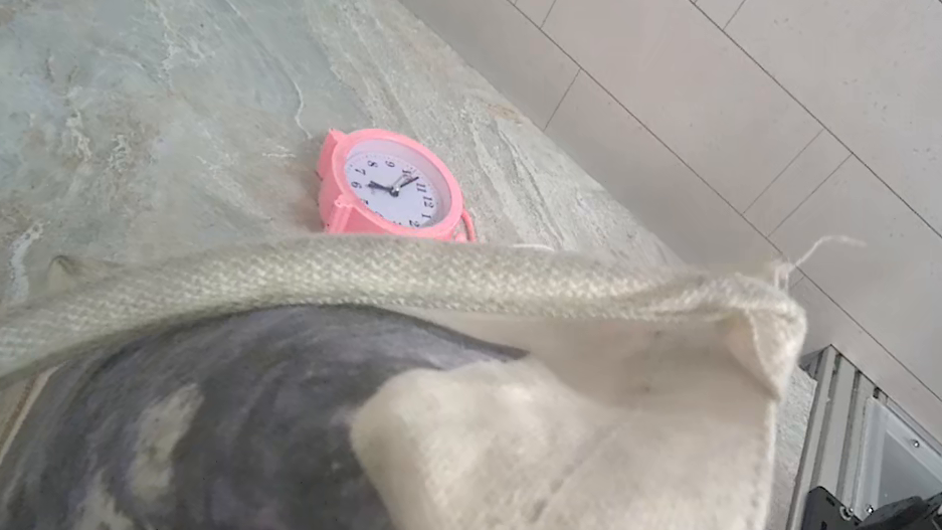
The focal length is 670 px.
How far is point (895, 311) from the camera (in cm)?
71.8
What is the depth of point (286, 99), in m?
0.547
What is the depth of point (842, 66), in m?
0.622
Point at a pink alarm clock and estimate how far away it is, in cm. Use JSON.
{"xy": [387, 187], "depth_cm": 52.2}
